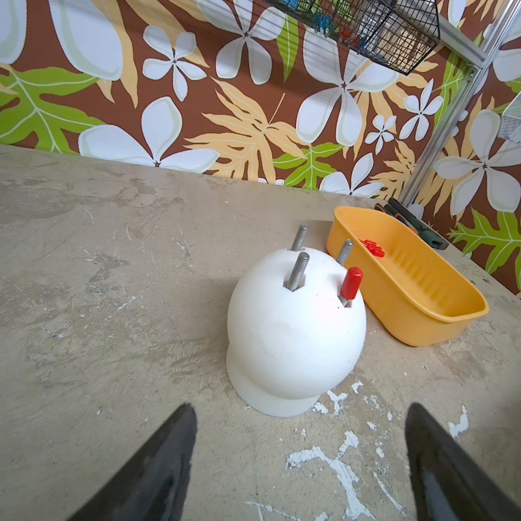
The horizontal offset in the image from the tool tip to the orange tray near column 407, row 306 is 12.3 centimetres right.
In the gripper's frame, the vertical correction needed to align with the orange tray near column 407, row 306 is 12.1 centimetres down.
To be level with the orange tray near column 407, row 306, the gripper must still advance 22.4 centimetres.
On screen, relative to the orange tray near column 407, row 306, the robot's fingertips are lower.
